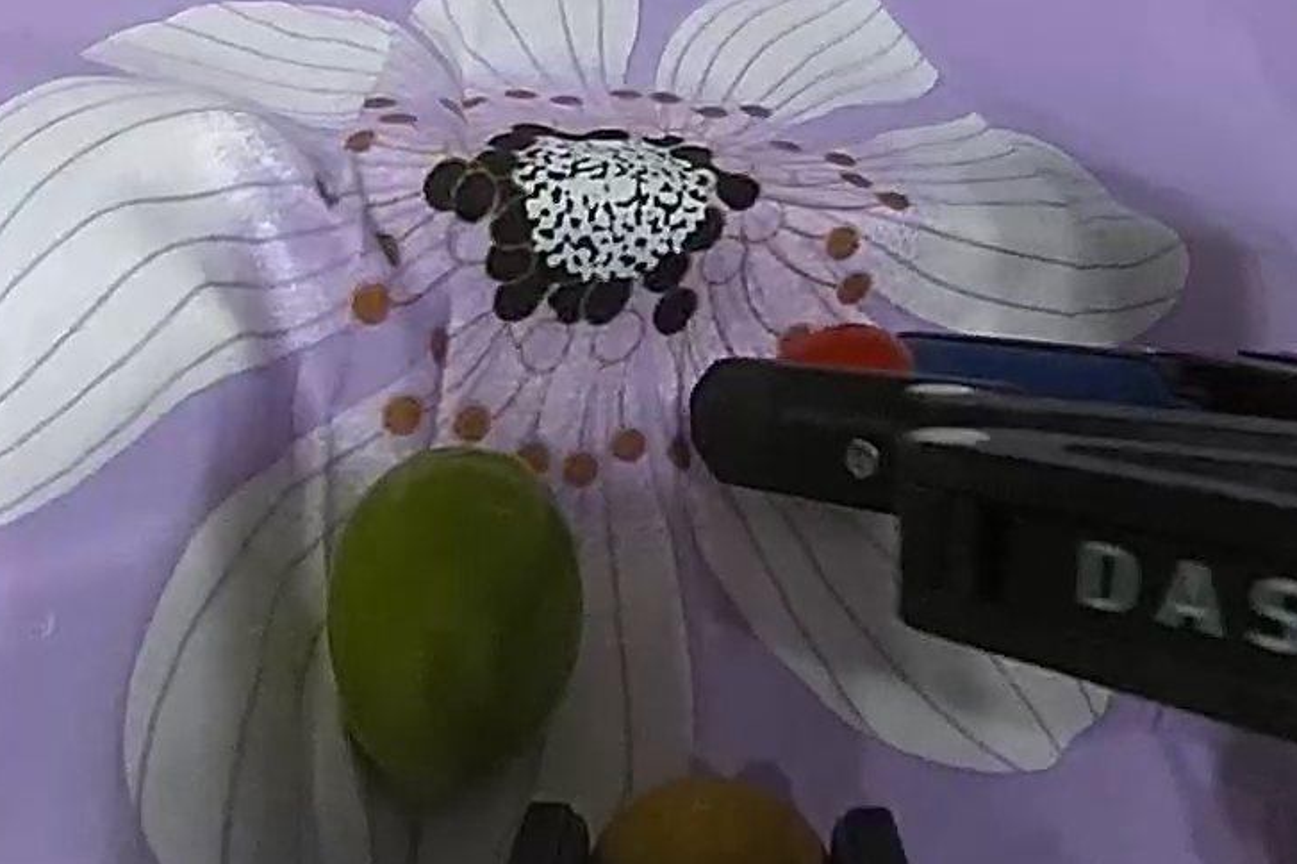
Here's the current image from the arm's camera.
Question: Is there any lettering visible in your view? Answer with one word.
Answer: Yes

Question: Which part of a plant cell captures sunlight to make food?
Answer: The chloroplast

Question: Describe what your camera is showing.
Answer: A green oval fruit rests on a purple surface printed with a large white flower, with a black object marked with pale letters at the right and a rounded orange-yellow item between two dark gripper tips at the bottom.

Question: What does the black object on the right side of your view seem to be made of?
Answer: Probably hard plastic

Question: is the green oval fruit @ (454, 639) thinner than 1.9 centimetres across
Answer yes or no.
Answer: No.

